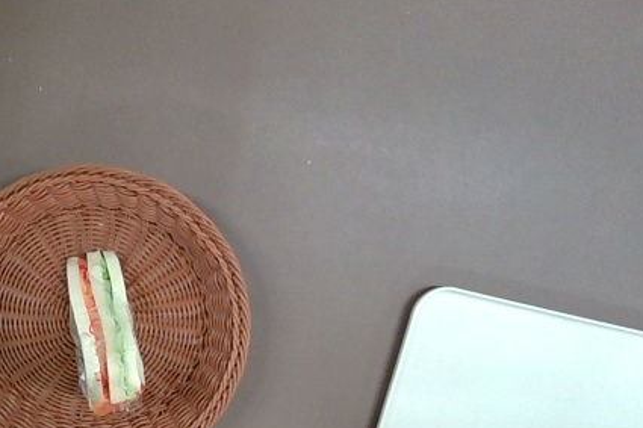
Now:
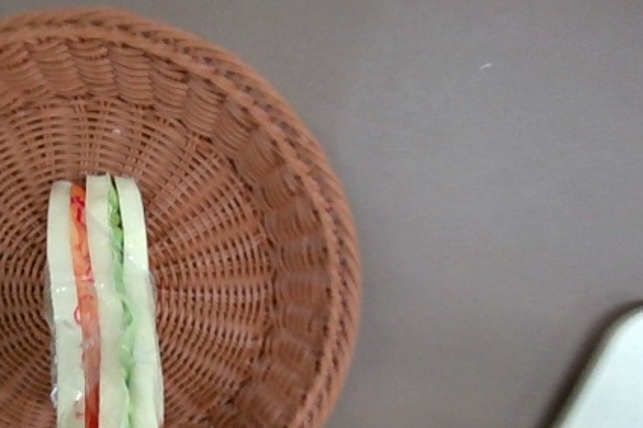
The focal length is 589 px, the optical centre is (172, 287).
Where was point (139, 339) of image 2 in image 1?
[126, 338]
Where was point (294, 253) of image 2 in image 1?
[211, 283]
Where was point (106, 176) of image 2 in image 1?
[98, 251]
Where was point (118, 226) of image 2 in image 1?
[108, 278]
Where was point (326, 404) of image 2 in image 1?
[239, 369]
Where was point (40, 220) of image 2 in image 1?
[61, 280]
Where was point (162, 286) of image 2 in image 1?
[137, 311]
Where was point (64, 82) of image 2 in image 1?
[68, 201]
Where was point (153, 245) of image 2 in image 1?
[129, 288]
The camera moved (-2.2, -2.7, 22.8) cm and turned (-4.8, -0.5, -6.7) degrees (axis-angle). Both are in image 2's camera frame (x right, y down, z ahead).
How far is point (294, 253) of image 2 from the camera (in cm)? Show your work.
In image 1: (211, 283)
Lens distortion: small
Corrected for the turn = (211, 283) rotated by (4.8, 0.5, 6.7) degrees = (219, 239)
Parallax in x = 219 - 294 = -75 px
Pixels from centre = 219 - 172 = 47 px
Depth = (focal length · move right - pixels from centre · move ahead) / parallax = (589 · (-2.2) - 47 · 22.8) / (-75) = (-1295.8 - 1071.6) / (-75) = -2367.4 / (-75) = 31.6 cm
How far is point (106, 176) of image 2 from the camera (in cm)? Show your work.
In image 1: (98, 251)
Lens distortion: small
Corrected for the turn = (98, 251) rotated by (4.8, 0.5, 6.7) degrees = (110, 193)
Parallax in y = 193 - 176 = 17 px
Pixels from centre = 193 - 287 = -94 px
Depth = (focal length · move down - pixels from centre · move ahead) / parallax = (589 · (-2.7) - (-94) · 22.8) / 17 = (-1590.3 - (-2143.2)) / 17 = 552.9 / 17 = 32.5 cm
